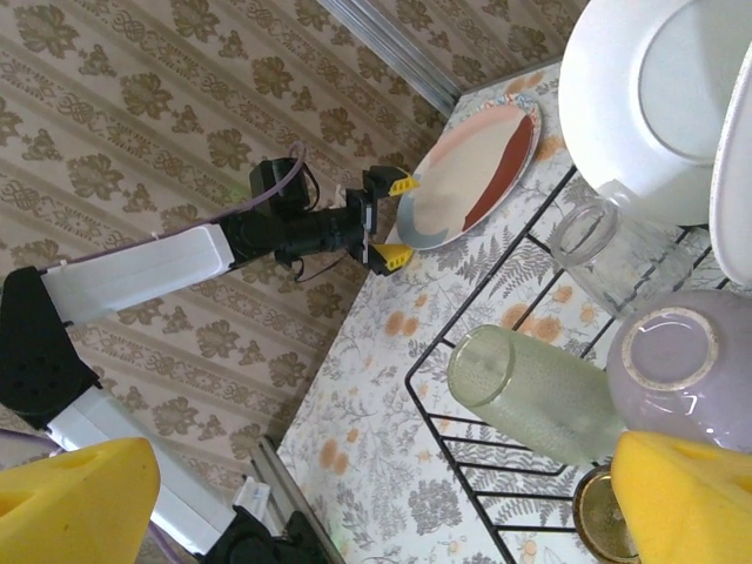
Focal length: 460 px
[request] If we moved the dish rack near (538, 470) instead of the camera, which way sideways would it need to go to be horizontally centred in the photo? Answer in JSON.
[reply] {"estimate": "left"}
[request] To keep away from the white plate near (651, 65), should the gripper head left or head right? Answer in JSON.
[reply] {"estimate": "left"}
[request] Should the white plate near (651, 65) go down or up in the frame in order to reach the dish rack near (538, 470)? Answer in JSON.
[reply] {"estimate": "down"}
